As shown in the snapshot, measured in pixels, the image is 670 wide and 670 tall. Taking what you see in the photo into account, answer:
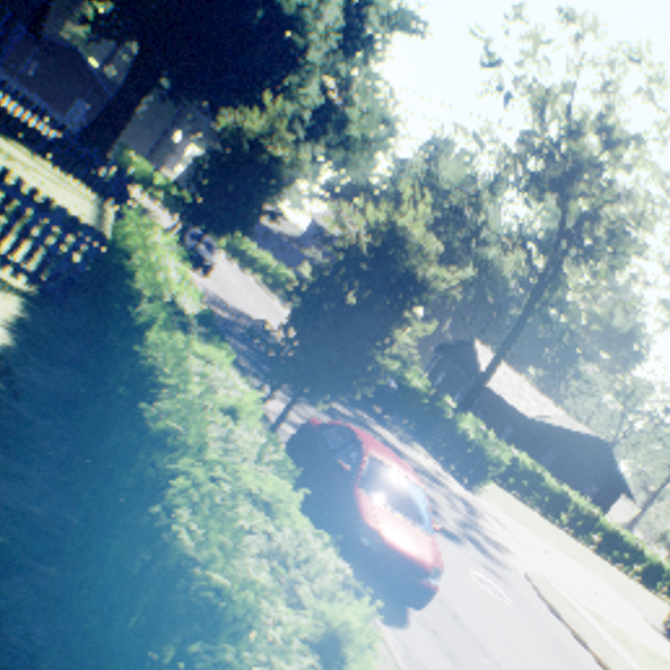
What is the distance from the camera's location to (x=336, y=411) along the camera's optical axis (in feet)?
96.2

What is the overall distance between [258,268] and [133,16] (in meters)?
28.2

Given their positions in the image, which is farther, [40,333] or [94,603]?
[40,333]

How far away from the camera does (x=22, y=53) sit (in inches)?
3483

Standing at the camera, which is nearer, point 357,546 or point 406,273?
point 357,546

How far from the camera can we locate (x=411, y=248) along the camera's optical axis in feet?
48.5

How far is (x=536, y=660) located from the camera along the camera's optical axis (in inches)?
576

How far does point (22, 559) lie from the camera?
23.7ft

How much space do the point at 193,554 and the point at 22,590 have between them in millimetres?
2585

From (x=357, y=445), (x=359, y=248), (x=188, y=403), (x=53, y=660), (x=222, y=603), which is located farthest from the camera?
(x=359, y=248)

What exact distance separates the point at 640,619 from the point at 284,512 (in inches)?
1239

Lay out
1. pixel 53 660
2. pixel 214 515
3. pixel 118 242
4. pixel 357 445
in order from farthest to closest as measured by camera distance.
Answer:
pixel 118 242
pixel 357 445
pixel 53 660
pixel 214 515

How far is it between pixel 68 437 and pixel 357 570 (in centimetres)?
409

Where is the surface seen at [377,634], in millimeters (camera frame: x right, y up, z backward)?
(241, -1655, -4413)

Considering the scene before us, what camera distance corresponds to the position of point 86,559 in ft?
22.1

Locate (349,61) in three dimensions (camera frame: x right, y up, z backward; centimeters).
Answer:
(177, 1869, -6310)

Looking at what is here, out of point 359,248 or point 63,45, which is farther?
point 63,45

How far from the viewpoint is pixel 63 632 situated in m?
6.54

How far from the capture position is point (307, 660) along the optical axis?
418 cm

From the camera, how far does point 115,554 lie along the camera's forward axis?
5964 mm

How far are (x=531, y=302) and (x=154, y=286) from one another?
35.3 metres

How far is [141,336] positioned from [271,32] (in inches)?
1811

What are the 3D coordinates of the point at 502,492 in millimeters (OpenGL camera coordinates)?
(9574, -8980, -45487)
